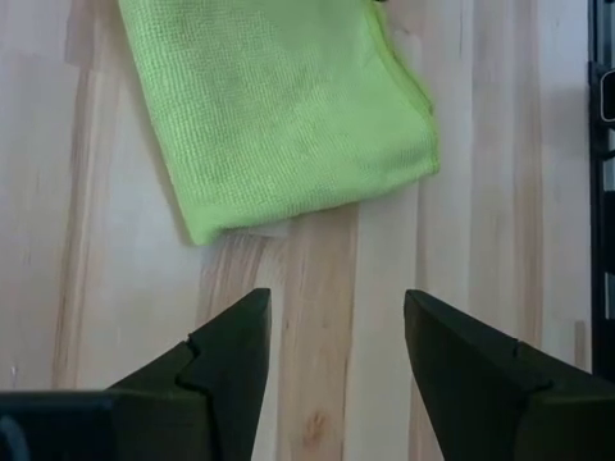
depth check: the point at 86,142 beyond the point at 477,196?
No

